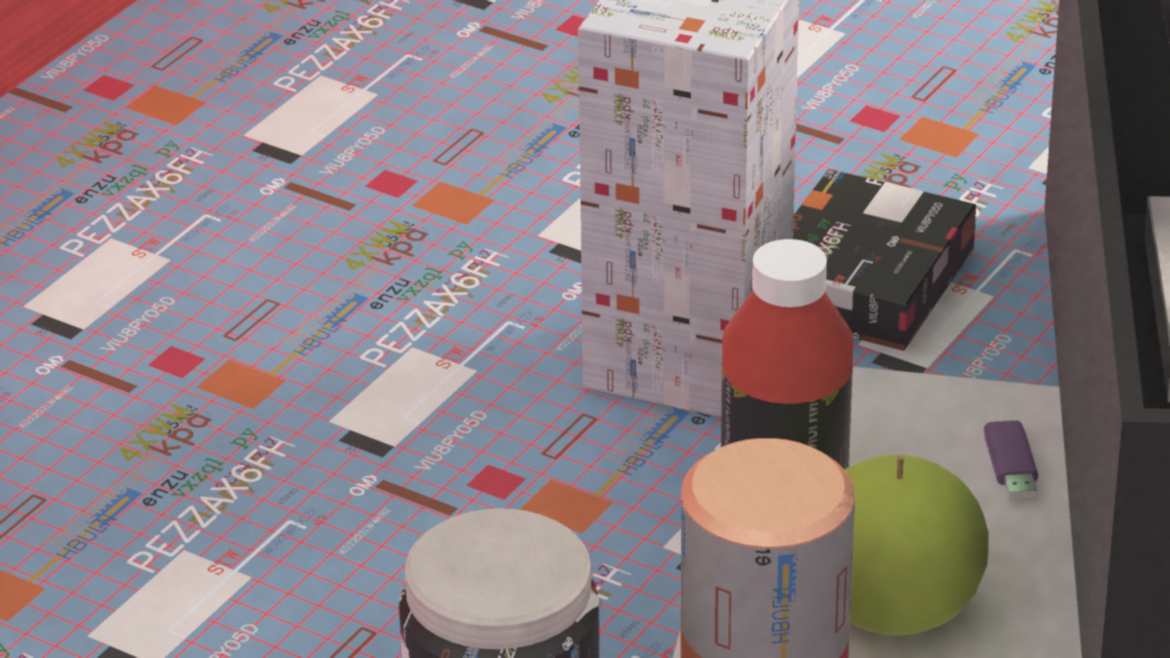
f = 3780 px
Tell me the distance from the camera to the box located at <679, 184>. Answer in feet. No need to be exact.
5

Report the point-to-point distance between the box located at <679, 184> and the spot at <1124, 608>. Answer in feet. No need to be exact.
1

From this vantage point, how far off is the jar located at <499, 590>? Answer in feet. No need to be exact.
5

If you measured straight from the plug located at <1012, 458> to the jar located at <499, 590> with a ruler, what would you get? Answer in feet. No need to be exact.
1

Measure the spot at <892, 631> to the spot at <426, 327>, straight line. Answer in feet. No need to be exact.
1

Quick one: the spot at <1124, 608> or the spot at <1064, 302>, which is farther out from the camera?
spot at <1064, 302>

